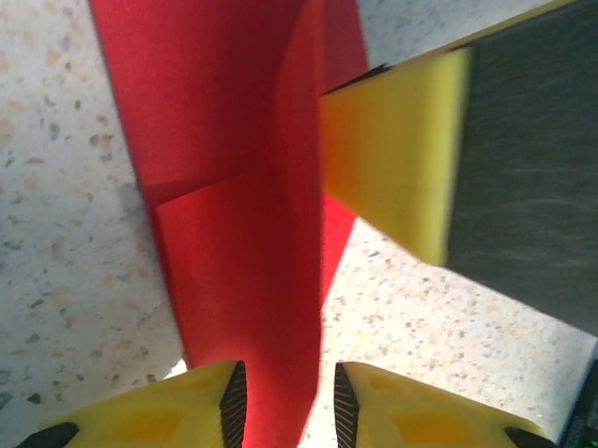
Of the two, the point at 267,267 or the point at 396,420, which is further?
the point at 267,267

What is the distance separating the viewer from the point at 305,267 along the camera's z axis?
11.7 cm

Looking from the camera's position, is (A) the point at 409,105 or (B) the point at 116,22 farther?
(B) the point at 116,22

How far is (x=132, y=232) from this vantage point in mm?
94

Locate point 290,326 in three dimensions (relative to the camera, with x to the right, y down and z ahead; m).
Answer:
(-0.003, 0.030, 0.119)

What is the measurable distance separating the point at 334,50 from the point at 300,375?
0.104m

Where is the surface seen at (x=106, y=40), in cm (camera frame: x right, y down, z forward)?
(-4.2, -4.0, 8.9)

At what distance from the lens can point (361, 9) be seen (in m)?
0.149

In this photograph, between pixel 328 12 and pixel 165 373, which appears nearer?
pixel 165 373

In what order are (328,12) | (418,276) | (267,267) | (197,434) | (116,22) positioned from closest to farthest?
(197,434) → (116,22) → (267,267) → (328,12) → (418,276)

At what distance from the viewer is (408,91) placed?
67mm

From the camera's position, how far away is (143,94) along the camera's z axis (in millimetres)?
95

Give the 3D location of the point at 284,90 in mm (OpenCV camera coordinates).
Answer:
(-4, -38, 119)

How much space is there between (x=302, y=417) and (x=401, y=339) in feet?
0.200

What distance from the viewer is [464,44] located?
0.204 feet

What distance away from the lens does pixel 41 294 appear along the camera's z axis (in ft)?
0.266

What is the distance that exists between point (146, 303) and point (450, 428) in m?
0.068

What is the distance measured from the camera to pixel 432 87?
2.50 inches

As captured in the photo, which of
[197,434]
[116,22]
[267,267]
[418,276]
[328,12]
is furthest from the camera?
[418,276]

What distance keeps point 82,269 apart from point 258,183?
4.9 cm

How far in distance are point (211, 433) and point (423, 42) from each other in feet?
0.560

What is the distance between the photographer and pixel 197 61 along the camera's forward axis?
0.104 metres
